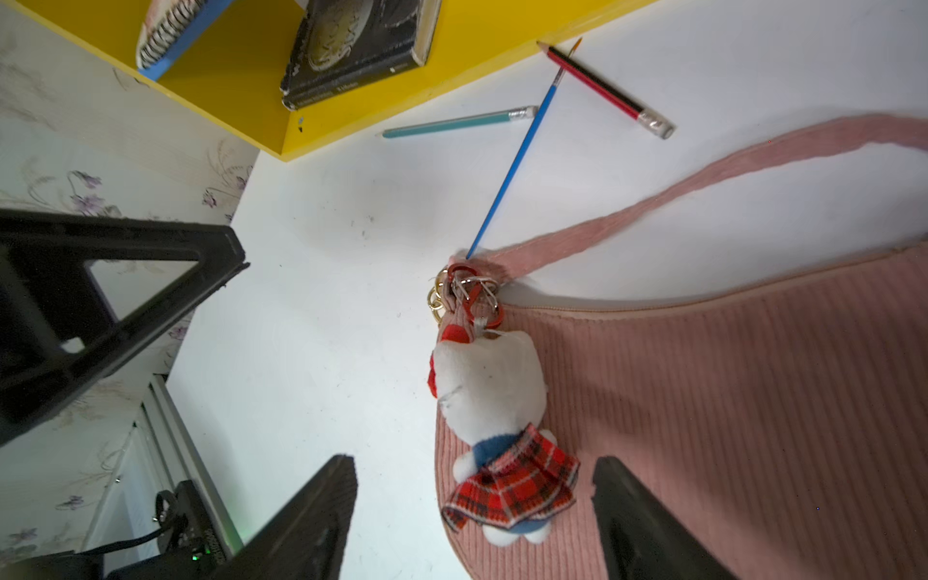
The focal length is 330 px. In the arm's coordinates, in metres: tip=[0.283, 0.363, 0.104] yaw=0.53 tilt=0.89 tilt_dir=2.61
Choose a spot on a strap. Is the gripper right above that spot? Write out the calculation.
Strap: at (652, 201)
Where the gripper would land: (526, 450)
Gap right in the picture ≈ 0.056 m
Gap up in the picture ≈ 0.114 m
Picture right, in the arm's axes = (cos(yaw), sin(yaw)) = (cos(0.53), sin(0.53)) = (0.863, 0.506)
Picture up, in the arm's axes = (-sin(yaw), cos(yaw)) = (-0.506, 0.863)
Move = gap right * picture right + gap up * picture up = 0.056 * (0.863, 0.506) + 0.114 * (-0.506, 0.863) = (-0.009, 0.127) m
Goal = tip + move = (0.283, 0.363) + (-0.009, 0.127) = (0.274, 0.490) m
Length of the move = sqrt((-0.009)^2 + 0.127^2) = 0.127 m
Lined up (within 0.02 m)? 0.127 >= 0.02, so no
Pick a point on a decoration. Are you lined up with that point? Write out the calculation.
Decoration: at (488, 386)
Where the gripper would land: (526, 450)
Gap right in the picture ≈ -0.016 m
Gap up in the picture ≈ 0.023 m
Picture right, in the arm's axes = (cos(yaw), sin(yaw)) = (cos(0.53), sin(0.53)) = (0.863, 0.506)
Picture up, in the arm's axes = (-sin(yaw), cos(yaw)) = (-0.506, 0.863)
Move = gap right * picture right + gap up * picture up = -0.016 * (0.863, 0.506) + 0.023 * (-0.506, 0.863) = (-0.025, 0.012) m
Goal = tip + move = (0.283, 0.363) + (-0.025, 0.012) = (0.258, 0.375) m
Length of the move = sqrt((-0.025)^2 + 0.012^2) = 0.028 m
Lined up (within 0.02 m)? 0.028 >= 0.02, so no
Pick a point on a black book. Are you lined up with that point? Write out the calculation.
Black book: at (355, 44)
Where the gripper would land: (526, 450)
Gap right in the picture ≈ -0.176 m
Gap up in the picture ≈ 0.333 m
Picture right, in the arm's axes = (cos(yaw), sin(yaw)) = (cos(0.53), sin(0.53)) = (0.863, 0.506)
Picture up, in the arm's axes = (-sin(yaw), cos(yaw)) = (-0.506, 0.863)
Move = gap right * picture right + gap up * picture up = -0.176 * (0.863, 0.506) + 0.333 * (-0.506, 0.863) = (-0.320, 0.198) m
Goal = tip + move = (0.283, 0.363) + (-0.320, 0.198) = (-0.037, 0.561) m
Length of the move = sqrt((-0.320)^2 + 0.198^2) = 0.376 m
Lined up (within 0.02 m)? 0.376 >= 0.02, so no
